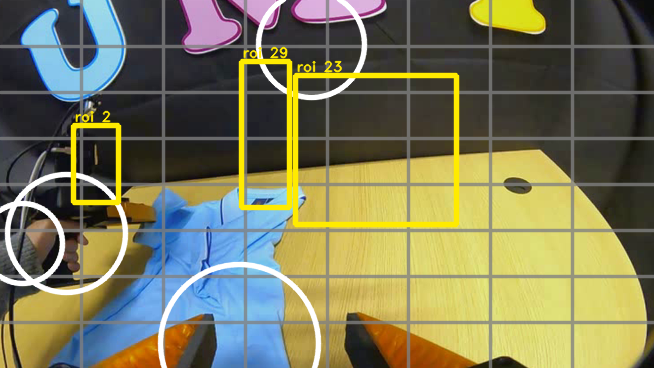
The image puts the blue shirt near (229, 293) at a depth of 31.8 cm.
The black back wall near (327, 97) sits 48.9 cm from the camera.
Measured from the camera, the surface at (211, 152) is 58.7 cm away.
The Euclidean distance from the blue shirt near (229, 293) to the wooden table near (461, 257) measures 29.4 cm.
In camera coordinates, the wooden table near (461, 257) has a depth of 31.8 cm.
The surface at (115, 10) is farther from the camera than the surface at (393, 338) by 20.8 cm.
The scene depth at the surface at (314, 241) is 39.8 cm.
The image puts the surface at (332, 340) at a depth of 25.3 cm.
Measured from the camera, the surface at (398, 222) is 40.1 cm away.
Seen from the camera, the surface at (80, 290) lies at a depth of 34.5 cm.
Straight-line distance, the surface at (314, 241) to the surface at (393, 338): 29.1 cm.
